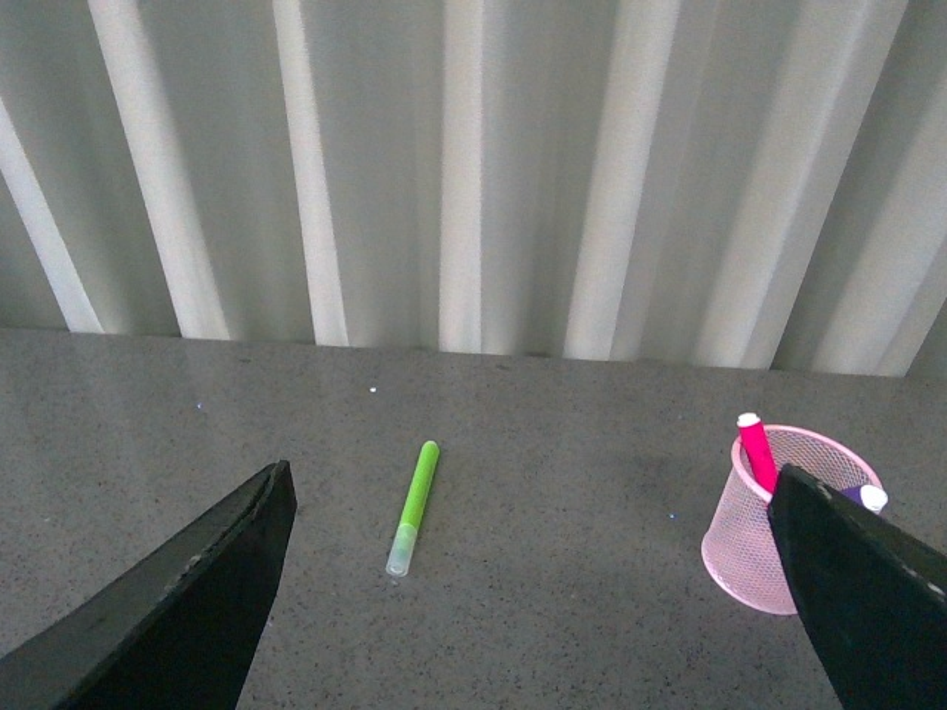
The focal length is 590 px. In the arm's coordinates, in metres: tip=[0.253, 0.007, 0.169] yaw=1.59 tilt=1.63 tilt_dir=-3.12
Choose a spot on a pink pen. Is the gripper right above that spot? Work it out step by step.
Pink pen: at (756, 450)
Where the gripper would land: below the picture
Gap right in the picture ~ 0.170 m
Gap up in the picture ~ 0.219 m
Picture right, in the arm's axes = (cos(yaw), sin(yaw)) = (cos(1.59), sin(1.59)) = (-0.019, 1.000)
Picture up, in the arm's axes = (-sin(yaw), cos(yaw)) = (-1.000, -0.019)
Move = gap right * picture right + gap up * picture up = 0.170 * (-0.019, 1.000) + 0.219 * (-1.000, -0.019) = (-0.222, 0.166) m
Target = tip + move = (0.253, 0.007) + (-0.222, 0.166) = (0.031, 0.173) m
Distance to move = sqrt((-0.222)**2 + 0.166**2) = 0.277 m
Lined up (within 0.02 m)? 0.277 >= 0.02, so no
